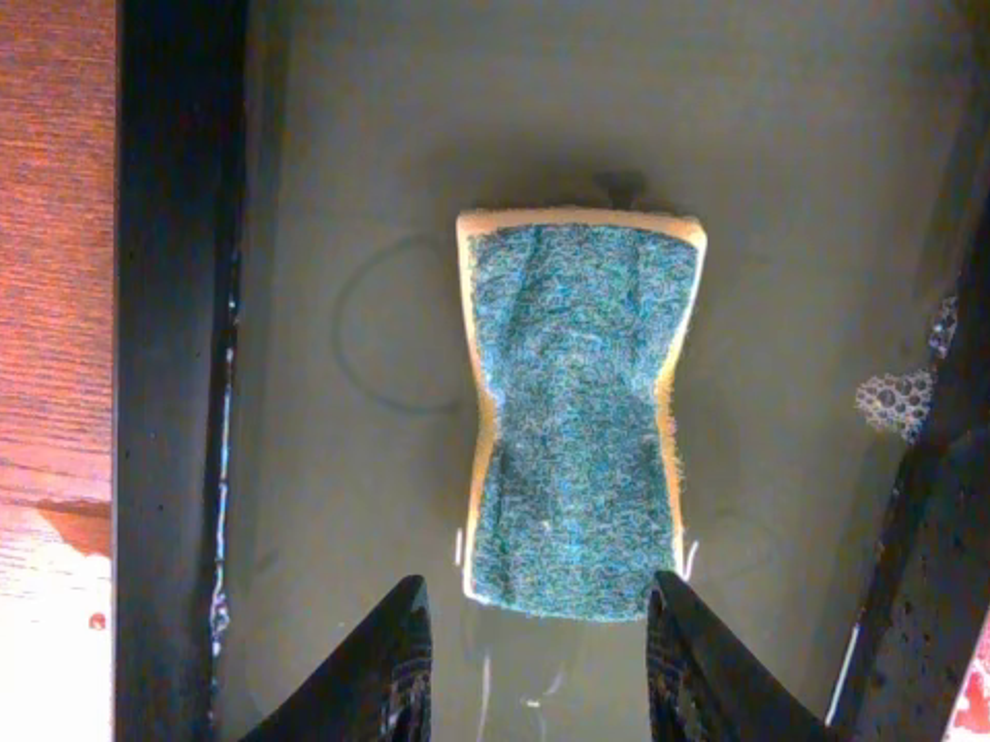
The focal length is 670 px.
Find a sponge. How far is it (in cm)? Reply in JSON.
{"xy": [576, 275], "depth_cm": 14.0}
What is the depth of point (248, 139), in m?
0.161
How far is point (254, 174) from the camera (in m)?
0.164
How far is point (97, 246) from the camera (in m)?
0.178
